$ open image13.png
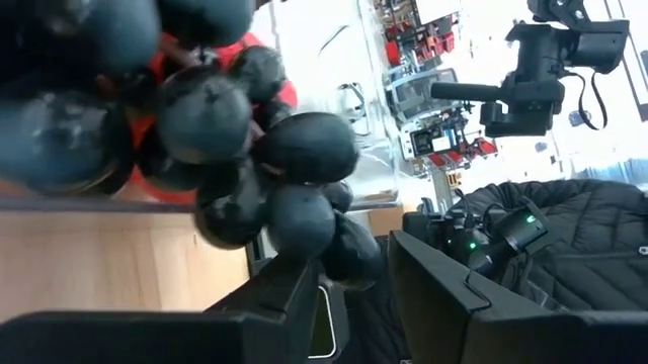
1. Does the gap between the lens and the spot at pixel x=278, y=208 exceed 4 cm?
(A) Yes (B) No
(A) Yes
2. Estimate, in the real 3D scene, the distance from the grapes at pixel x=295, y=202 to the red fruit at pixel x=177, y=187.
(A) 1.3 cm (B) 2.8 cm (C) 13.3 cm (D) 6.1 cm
(B) 2.8 cm
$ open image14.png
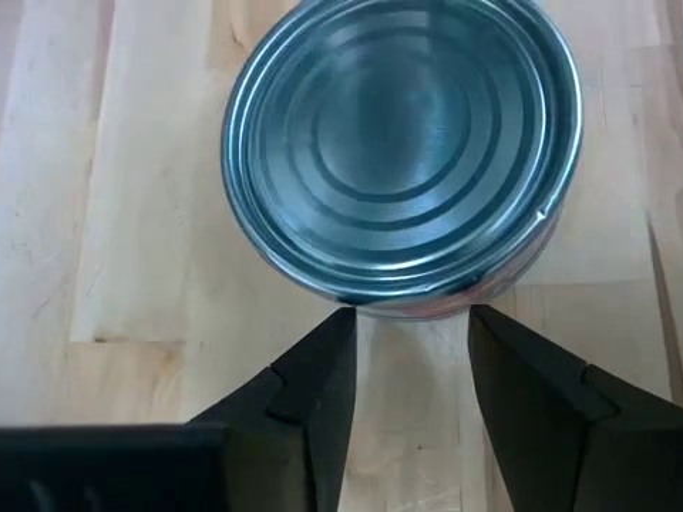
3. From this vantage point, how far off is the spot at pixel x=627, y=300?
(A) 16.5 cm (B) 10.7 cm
(B) 10.7 cm
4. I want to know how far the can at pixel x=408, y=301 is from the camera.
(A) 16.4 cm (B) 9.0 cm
(B) 9.0 cm
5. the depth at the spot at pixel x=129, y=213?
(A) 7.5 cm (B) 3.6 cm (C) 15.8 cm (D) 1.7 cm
(C) 15.8 cm
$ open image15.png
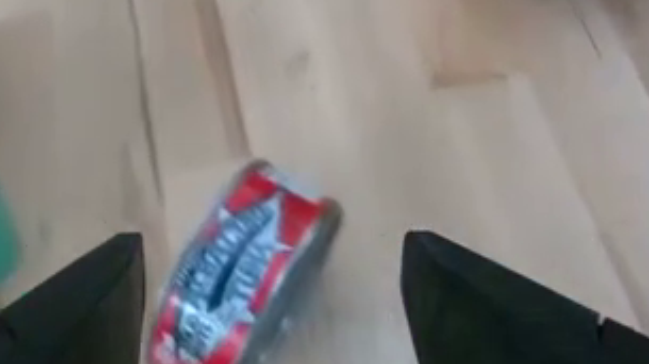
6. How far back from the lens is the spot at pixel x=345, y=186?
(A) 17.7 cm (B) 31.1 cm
(B) 31.1 cm
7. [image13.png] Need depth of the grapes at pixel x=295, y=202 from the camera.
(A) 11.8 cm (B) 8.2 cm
(B) 8.2 cm
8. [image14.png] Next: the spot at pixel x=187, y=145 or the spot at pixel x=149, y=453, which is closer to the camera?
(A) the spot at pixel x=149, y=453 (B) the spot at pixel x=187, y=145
(A) the spot at pixel x=149, y=453
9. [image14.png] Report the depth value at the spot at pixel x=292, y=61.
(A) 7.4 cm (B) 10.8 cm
(B) 10.8 cm
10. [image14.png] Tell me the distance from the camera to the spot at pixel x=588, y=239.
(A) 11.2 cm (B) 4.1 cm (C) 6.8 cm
(A) 11.2 cm
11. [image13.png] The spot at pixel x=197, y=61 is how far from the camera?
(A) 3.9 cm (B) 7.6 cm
(B) 7.6 cm
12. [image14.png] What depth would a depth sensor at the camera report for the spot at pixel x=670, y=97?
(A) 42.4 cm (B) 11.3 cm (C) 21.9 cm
(B) 11.3 cm
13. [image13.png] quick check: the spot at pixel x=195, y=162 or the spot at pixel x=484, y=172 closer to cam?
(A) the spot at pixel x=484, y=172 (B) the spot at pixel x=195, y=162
(B) the spot at pixel x=195, y=162
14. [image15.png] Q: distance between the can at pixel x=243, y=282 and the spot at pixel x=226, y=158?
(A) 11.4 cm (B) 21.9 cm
(A) 11.4 cm
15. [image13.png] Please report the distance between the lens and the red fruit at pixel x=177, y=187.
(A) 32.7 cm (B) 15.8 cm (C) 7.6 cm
(C) 7.6 cm
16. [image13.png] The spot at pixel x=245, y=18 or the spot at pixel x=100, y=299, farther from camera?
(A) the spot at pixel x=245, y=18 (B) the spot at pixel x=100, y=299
(B) the spot at pixel x=100, y=299
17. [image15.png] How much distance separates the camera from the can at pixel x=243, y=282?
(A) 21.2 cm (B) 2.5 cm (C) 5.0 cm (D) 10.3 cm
(A) 21.2 cm
